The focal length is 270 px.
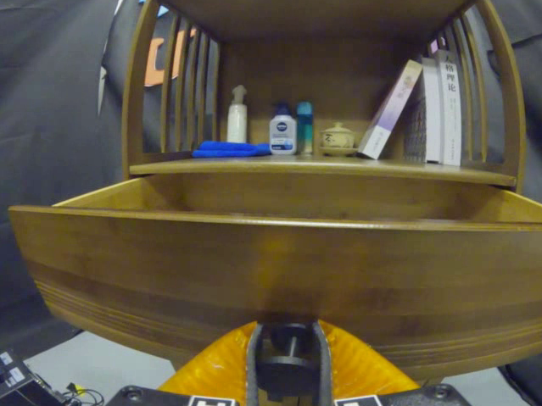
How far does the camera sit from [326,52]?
0.573 metres

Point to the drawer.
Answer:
[319, 274]

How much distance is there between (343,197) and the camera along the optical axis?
0.411 metres

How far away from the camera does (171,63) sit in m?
0.461

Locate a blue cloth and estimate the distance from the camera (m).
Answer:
[231,150], 0.542 m

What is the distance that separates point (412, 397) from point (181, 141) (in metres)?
0.557

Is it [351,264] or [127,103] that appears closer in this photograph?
[351,264]

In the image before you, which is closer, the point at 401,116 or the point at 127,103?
the point at 127,103

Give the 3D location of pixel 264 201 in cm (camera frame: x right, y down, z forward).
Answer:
(-1.1, -0.3, 43.7)

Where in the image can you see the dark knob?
[287,352]

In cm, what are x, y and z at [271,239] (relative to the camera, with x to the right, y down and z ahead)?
(0.0, 2.1, 13.6)

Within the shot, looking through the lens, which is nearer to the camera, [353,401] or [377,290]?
[353,401]

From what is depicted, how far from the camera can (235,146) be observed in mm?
541

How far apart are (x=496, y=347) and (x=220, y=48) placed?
840 mm

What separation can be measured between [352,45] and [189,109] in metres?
0.435

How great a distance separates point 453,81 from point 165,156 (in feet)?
1.809

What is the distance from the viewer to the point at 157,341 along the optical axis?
0.581 feet

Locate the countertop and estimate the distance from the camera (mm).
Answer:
(328,168), 309 mm

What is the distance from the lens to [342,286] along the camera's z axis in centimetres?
13.6

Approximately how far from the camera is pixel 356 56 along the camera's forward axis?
0.557 metres

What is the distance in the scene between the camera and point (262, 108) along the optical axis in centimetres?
65.6
